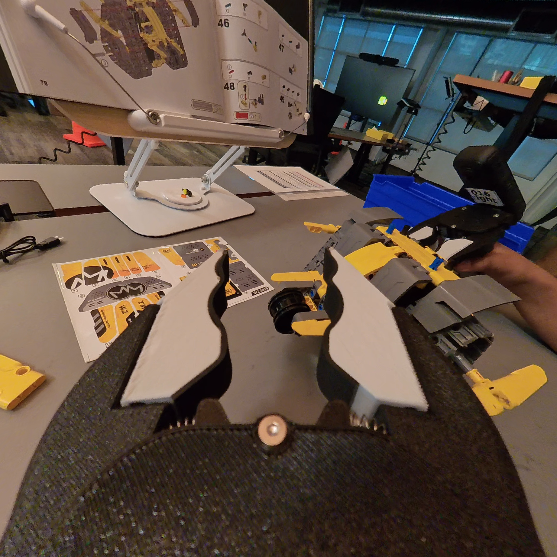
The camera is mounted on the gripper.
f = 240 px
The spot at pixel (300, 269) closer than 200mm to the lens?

No

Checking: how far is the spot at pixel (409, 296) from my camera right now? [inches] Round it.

7in

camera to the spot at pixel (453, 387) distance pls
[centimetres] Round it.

7cm

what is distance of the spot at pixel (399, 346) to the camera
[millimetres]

77mm

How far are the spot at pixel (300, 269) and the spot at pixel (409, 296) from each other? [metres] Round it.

0.19m

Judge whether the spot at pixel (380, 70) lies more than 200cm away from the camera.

Yes

